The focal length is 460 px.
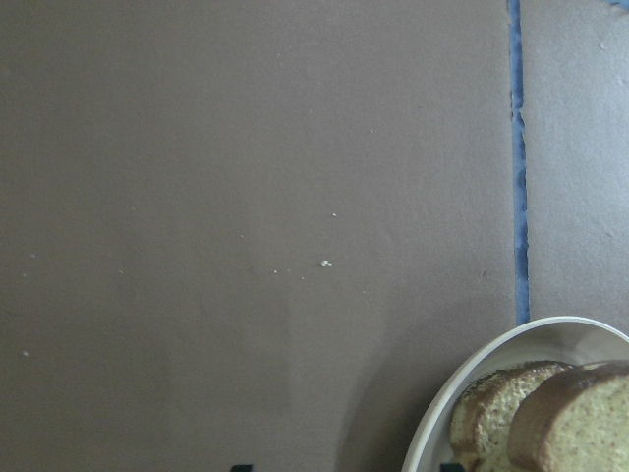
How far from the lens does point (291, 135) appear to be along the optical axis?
0.222m

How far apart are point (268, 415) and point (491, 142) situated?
19.6 cm

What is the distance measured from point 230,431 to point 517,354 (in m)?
0.149

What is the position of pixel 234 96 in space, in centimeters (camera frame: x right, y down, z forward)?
(-3.8, -6.6, 21.4)

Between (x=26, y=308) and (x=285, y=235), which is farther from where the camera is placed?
(x=285, y=235)

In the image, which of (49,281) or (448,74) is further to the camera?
(448,74)

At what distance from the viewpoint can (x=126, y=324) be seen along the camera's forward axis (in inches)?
7.29

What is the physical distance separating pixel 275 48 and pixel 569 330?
21.2 cm

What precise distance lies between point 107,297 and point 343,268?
0.106 m

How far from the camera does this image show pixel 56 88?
186 mm

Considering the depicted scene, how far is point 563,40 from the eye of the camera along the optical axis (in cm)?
30.4

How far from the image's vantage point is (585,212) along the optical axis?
29.4cm

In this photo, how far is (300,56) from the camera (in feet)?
0.750

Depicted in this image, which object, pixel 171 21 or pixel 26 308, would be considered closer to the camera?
pixel 26 308

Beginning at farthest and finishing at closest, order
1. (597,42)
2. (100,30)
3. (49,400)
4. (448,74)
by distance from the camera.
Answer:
(597,42), (448,74), (100,30), (49,400)

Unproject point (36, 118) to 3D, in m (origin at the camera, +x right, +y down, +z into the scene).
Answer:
(-0.111, -0.048, 0.182)

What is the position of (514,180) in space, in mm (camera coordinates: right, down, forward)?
(119, -35, 273)

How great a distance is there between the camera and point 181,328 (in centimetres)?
19.3

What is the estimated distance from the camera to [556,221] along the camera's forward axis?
0.283 meters

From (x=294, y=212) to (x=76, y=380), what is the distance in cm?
11.4

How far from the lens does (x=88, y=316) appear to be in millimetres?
181

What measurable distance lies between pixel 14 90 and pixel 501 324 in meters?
0.260

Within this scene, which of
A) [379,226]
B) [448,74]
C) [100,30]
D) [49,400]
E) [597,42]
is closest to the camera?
[49,400]
